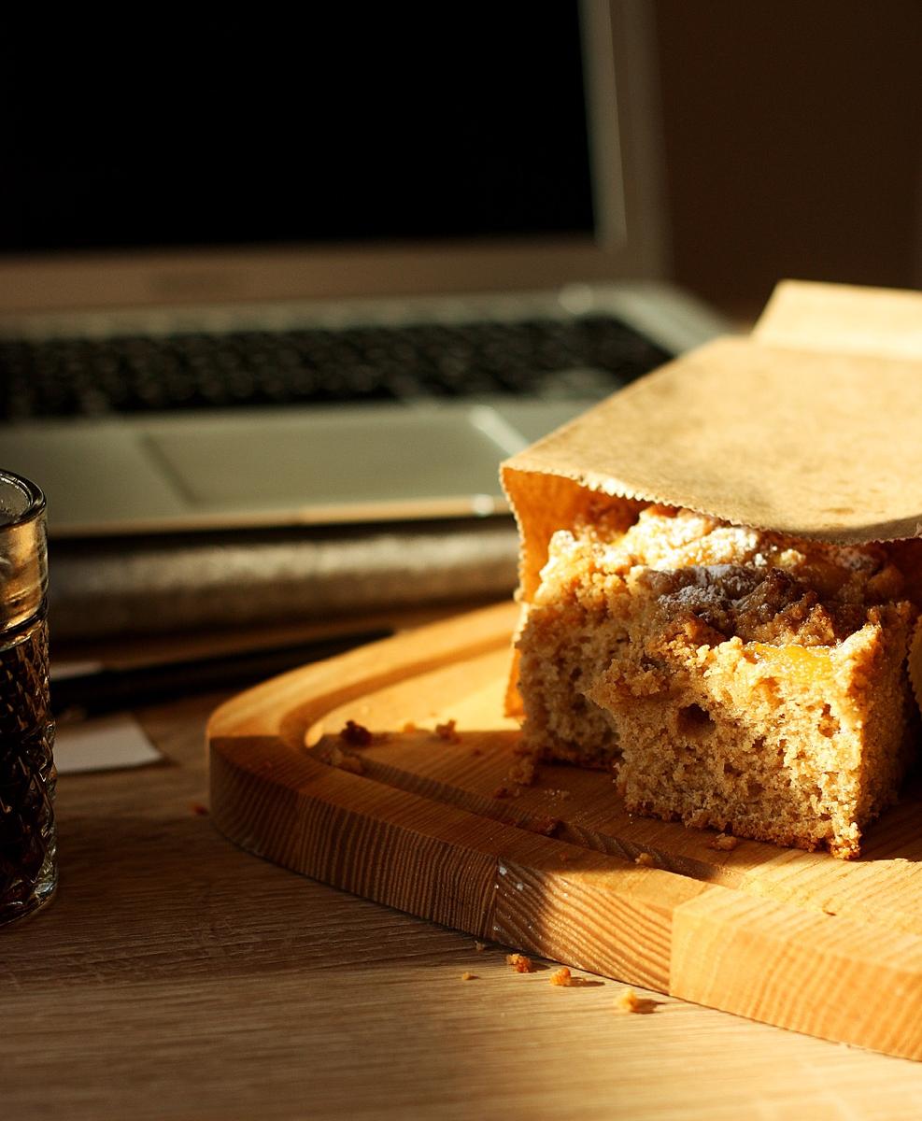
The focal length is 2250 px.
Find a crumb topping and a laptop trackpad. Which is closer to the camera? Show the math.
Crumb topping: pixel (730, 576), depth ≈ 53.1 cm
Laptop trackpad: pixel (333, 458), depth ≈ 72.0 cm
Depths: 53.1 < 72.0
Closer: crumb topping
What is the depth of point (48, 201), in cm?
86.0
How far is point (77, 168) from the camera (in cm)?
86.3
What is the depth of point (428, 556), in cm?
67.8
